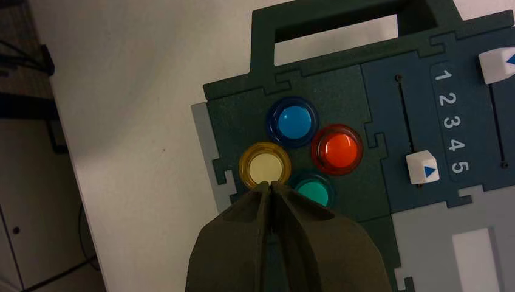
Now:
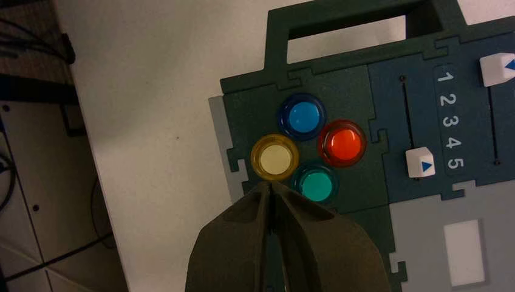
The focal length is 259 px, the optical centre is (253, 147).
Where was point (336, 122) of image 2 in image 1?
[329, 127]
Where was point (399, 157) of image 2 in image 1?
[399, 162]
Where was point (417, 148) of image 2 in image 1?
[418, 152]
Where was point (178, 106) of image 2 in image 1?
[164, 117]
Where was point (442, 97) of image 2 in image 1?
[441, 97]
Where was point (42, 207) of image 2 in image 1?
[23, 229]
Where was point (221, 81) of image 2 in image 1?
[205, 86]
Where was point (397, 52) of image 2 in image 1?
[391, 51]
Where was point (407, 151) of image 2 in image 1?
[408, 156]
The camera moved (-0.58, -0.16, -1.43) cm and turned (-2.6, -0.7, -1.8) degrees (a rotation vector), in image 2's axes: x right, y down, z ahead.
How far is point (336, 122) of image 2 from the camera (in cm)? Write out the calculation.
Match in image 1: (329, 127)
Lens distortion: small
Without the rotation = (329, 127) rotated by (2.6, 0.7, 1.8) degrees = (334, 118)
Disparity in y = 118 - 122 = -4 px, too small to triangulate
Estimated depth ≈ 17.4 cm
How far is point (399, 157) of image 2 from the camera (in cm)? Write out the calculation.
Match in image 1: (399, 162)
Lens distortion: small
Without the rotation = (399, 162) rotated by (2.6, 0.7, 1.8) degrees = (403, 155)
Disparity in x = 403 - 399 = 4 px, too small to triangulate
Estimated depth ≈ 17.8 cm
